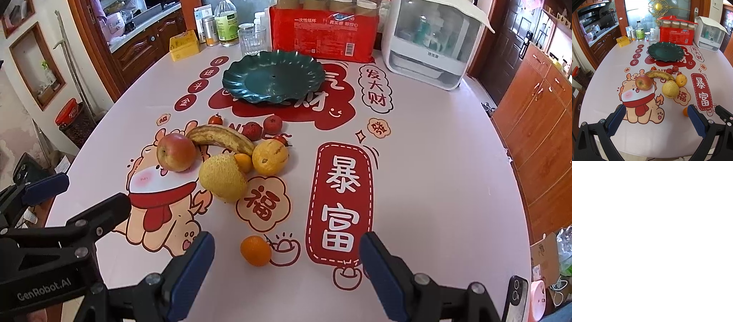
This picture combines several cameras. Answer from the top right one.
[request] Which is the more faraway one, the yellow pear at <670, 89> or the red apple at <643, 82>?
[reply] red apple
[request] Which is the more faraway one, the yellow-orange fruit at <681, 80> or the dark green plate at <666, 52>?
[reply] dark green plate
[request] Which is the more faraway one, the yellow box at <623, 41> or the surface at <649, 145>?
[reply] yellow box at <623, 41>
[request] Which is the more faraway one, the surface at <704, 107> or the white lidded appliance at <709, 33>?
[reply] white lidded appliance at <709, 33>
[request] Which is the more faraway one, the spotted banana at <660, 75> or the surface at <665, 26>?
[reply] surface at <665, 26>
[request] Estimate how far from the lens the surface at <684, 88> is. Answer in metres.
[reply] 0.324
